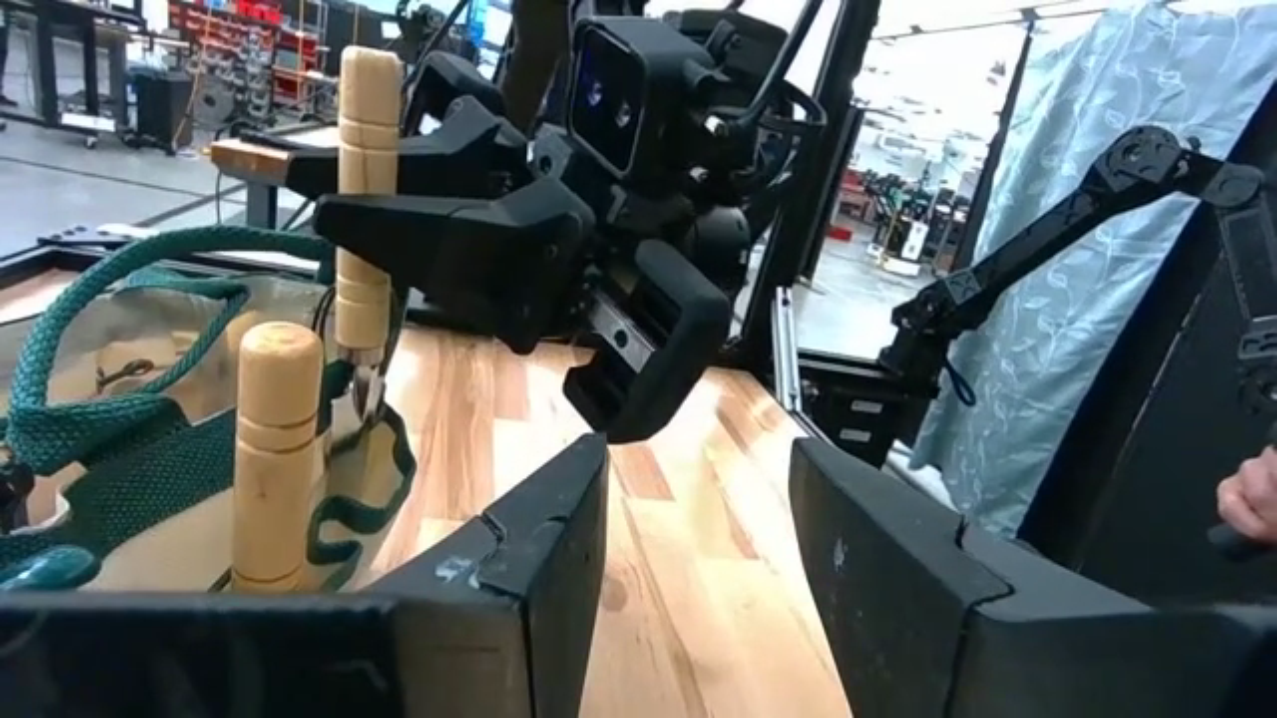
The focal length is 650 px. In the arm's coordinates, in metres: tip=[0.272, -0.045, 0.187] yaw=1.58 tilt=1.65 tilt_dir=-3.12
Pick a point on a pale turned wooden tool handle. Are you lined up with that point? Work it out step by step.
Pale turned wooden tool handle: at (282, 350)
Going straight down, the gripper lands: below the image
Gap right in the image ≈ -0.091 m
Gap up in the image ≈ 0.037 m
Image right, in the arm's axes = (cos(yaw), sin(yaw)) = (cos(1.58), sin(1.58)) = (-0.009, 1.000)
Image up, in the arm's axes = (-sin(yaw), cos(yaw)) = (-1.000, -0.009)
Move = gap right × image right + gap up × image up = -0.091 × (-0.009, 1.000) + 0.037 × (-1.000, -0.009) = (-0.036, -0.091) m
Goal = tip + move = (0.272, -0.045) + (-0.036, -0.091) = (0.236, -0.136) m
Distance to move = √((-0.036)² + (-0.091)²) = 0.098 m
Lined up (within 0.02 m)? 0.098 ≥ 0.02, so no
